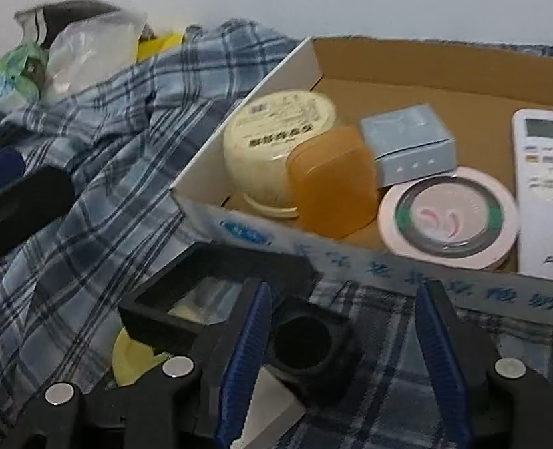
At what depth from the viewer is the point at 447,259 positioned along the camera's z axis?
175mm

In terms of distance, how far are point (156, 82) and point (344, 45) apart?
0.558 feet

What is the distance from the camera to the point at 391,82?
30.1 cm

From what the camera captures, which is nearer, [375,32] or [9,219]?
[9,219]

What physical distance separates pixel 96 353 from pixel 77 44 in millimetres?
360

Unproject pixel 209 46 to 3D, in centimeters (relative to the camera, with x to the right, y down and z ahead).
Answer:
(-6.9, -17.0, 36.9)

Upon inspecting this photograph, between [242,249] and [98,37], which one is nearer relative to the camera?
[242,249]

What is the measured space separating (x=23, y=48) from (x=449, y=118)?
1.564 ft

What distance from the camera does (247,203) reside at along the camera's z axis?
0.254m

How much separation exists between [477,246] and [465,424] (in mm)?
126

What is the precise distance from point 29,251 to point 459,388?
300 millimetres

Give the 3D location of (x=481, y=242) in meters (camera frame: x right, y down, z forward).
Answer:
(0.096, 0.010, 0.176)

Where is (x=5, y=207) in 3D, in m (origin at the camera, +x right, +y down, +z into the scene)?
(-0.090, -0.003, 0.114)

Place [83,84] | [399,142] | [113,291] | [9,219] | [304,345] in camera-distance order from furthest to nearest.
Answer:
[83,84], [113,291], [399,142], [304,345], [9,219]

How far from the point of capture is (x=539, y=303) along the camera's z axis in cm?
14.3

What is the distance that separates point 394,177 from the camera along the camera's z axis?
0.212 meters

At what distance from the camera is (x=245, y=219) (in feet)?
0.650

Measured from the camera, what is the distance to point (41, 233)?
281 millimetres

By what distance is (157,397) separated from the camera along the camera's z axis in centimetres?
7.3

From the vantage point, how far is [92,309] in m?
0.237

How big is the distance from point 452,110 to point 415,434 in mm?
219

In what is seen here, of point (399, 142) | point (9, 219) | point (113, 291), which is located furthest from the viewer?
point (113, 291)

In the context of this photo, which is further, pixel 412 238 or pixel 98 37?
pixel 98 37
